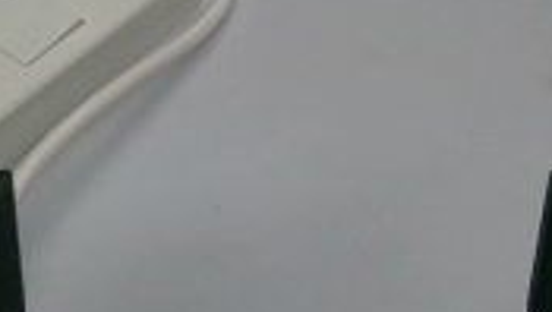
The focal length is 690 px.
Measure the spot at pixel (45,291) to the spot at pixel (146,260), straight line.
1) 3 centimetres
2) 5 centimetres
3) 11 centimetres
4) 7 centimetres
1
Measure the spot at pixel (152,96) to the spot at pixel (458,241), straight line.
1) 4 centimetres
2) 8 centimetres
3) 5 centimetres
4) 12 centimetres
4
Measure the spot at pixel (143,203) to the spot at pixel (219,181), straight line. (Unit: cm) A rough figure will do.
3 centimetres.
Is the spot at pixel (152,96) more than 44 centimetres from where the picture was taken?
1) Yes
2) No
2
